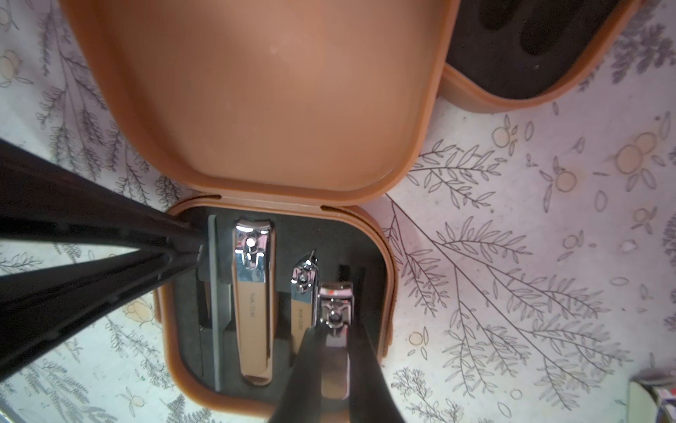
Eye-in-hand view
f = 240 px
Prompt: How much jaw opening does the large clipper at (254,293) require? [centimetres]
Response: 1.9 centimetres.

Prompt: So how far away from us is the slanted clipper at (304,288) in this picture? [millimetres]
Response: 108 millimetres.

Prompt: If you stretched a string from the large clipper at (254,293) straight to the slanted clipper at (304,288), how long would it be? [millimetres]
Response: 23 millimetres.

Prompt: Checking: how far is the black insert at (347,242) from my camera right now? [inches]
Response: 4.1 inches.

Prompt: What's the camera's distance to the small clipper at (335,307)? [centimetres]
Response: 9.6 centimetres.

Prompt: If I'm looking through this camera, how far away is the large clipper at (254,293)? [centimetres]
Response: 10.9 centimetres.

